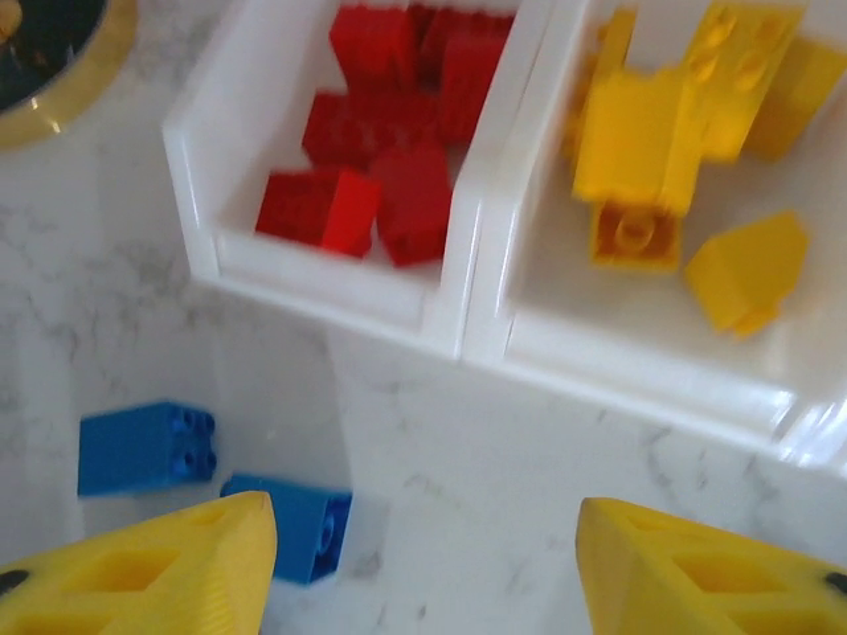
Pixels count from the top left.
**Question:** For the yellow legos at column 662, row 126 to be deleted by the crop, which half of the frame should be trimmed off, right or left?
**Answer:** Right

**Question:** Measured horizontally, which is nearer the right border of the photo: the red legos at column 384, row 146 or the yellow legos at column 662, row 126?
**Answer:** The yellow legos

